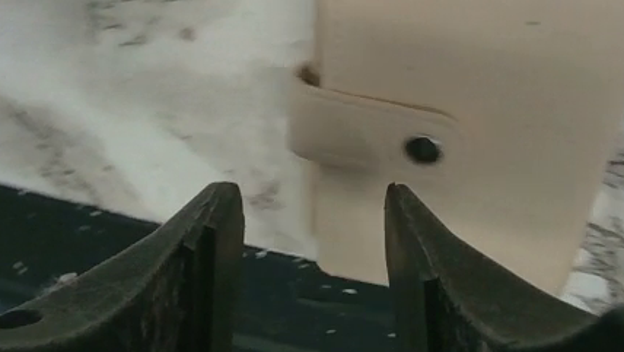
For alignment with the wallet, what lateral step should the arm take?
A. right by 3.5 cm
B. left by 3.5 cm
A. right by 3.5 cm
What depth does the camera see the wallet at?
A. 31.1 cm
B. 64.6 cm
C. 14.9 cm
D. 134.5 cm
C. 14.9 cm
